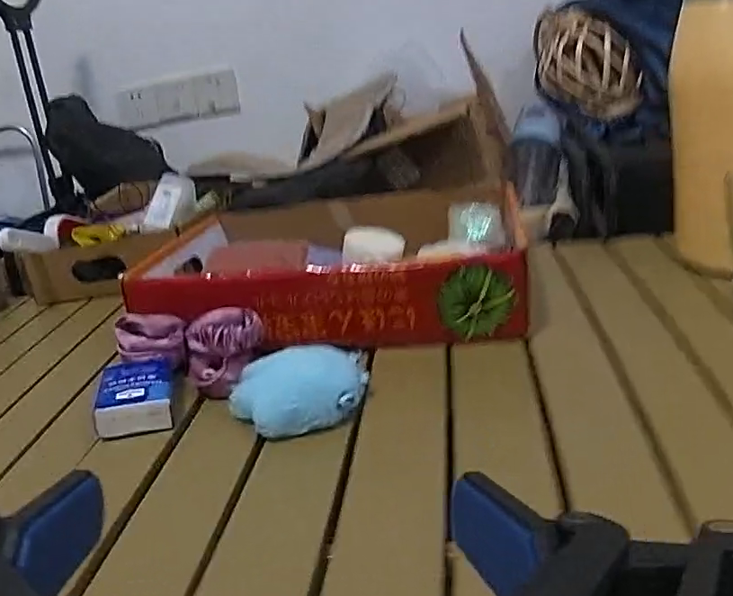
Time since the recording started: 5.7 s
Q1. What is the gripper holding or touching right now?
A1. Nothing, its jaws are empty.

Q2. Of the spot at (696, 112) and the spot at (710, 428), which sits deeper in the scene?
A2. The spot at (696, 112).

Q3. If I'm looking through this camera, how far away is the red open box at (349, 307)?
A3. 49.9 centimetres.

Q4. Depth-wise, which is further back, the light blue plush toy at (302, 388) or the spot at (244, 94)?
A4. The spot at (244, 94).

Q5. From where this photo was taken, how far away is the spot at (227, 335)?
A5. 48.0 centimetres.

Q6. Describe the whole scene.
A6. A red open box with several items inside sits on a tan slatted surface, with a light blue plush toy, shiny pinkish-purple fabric items and a small blue and white box in front of it. Behind it are more cardboard, dark bags and other clutter against a pale wall with a row of wall plates. Two blue-padded gripper jaws reach in from the bottom of the view.

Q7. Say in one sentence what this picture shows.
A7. An open gripper faces a slatted surface with a few small items sitting in front of an open cardboard box.

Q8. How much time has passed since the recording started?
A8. 5.7 seconds have passed since the recording started.

